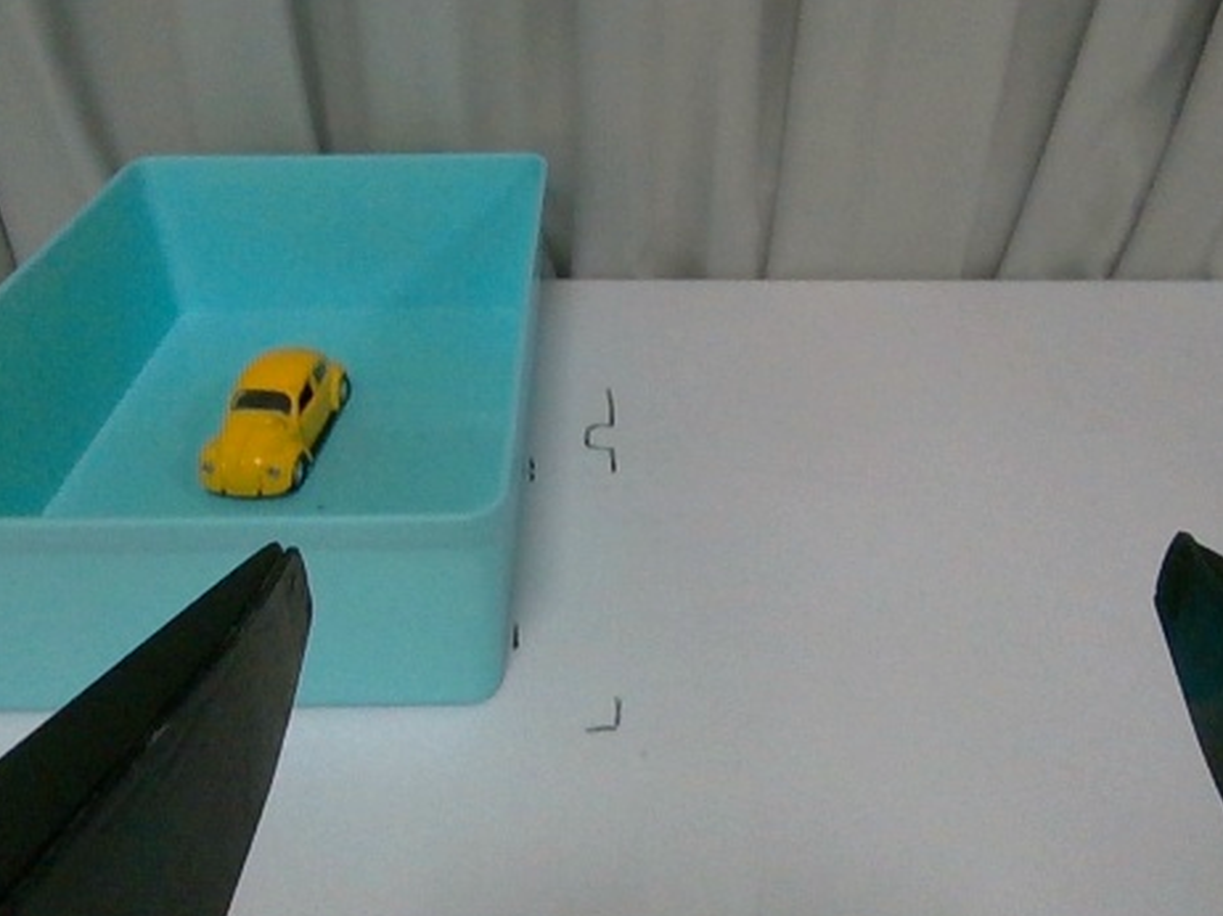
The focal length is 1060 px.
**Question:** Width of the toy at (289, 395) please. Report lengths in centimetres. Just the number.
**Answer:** 4.5

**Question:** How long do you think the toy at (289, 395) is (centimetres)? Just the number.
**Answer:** 7.7

